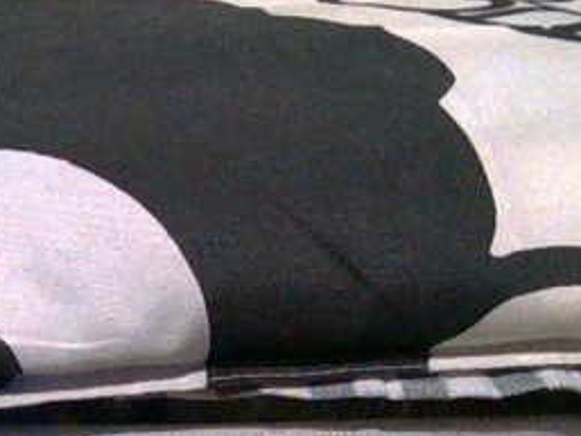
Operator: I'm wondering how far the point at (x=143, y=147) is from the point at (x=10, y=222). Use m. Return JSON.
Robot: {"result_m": 0.037}
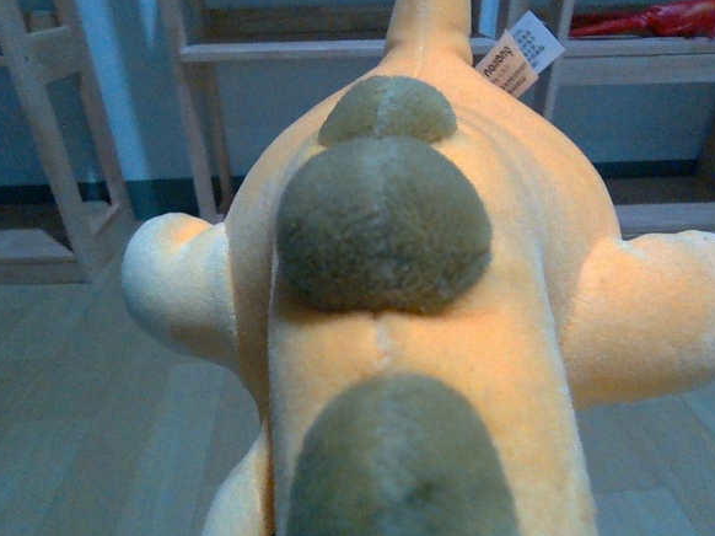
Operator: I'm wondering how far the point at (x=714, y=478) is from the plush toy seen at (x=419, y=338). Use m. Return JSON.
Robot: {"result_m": 0.819}
